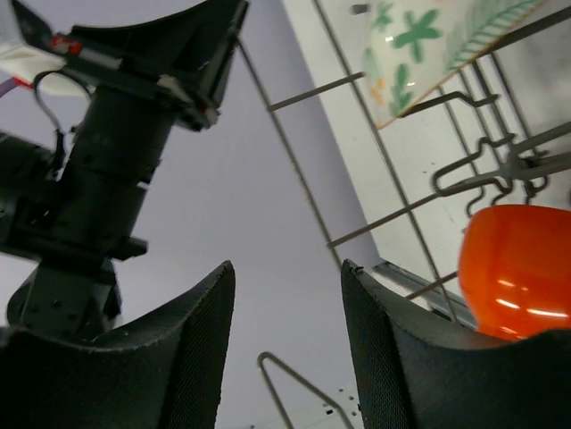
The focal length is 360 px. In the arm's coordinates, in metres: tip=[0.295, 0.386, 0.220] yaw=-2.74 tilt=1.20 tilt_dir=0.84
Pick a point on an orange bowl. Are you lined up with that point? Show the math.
Orange bowl: pixel (517, 269)
Going straight down, the gripper lands: right of the picture
Error right in the picture ≈ 0.043 m (as if seen from straight overhead; perspective puts the point's pixel left of the landing spot)
Error up in the picture ≈ -0.009 m
Picture right, in the arm's axes = (cos(yaw), sin(yaw)) = (cos(-2.74), sin(-2.74)) = (-0.920, -0.391)
Picture up, in the arm's axes = (-sin(yaw), cos(yaw)) = (0.391, -0.920)
Move = error right × picture right + error up × picture up = 0.043 × (-0.920, -0.391) + (-0.009) × (0.391, -0.920) = (-0.043, -0.009) m
Goal = tip + move = (0.295, 0.386) + (-0.043, -0.009) = (0.252, 0.377) m
Length of the move = √((-0.043)² + (-0.009)²) = 0.044 m
Lined up (within 0.02 m)? 0.044 ≥ 0.02, so no
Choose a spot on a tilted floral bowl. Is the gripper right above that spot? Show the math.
Tilted floral bowl: pixel (428, 46)
Going straight down, the gripper lands: right of the picture
Error right in the picture ≈ -0.044 m
Error up in the picture ≈ 0.047 m
Picture right, in the arm's axes = (cos(yaw), sin(yaw)) = (cos(-2.74), sin(-2.74)) = (-0.920, -0.391)
Picture up, in the arm's axes = (-sin(yaw), cos(yaw)) = (0.391, -0.920)
Move = error right × picture right + error up × picture up = -0.044 × (-0.920, -0.391) + 0.047 × (0.391, -0.920) = (0.059, -0.026) m
Goal = tip + move = (0.295, 0.386) + (0.059, -0.026) = (0.354, 0.360) m
Length of the move = √(0.059² + (-0.026)²) = 0.064 m
Lined up (within 0.02 m)? 0.064 ≥ 0.02, so no
